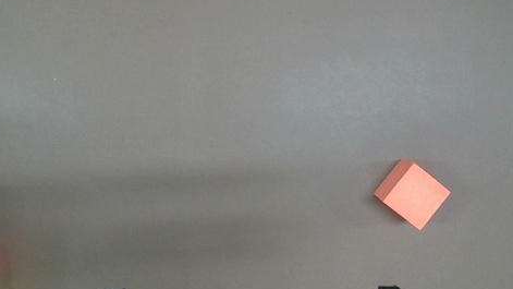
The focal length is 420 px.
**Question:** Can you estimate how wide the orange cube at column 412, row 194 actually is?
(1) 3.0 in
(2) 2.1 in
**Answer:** (1) 3.0 in

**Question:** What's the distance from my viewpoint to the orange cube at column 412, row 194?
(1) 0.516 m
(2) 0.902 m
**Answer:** (1) 0.516 m

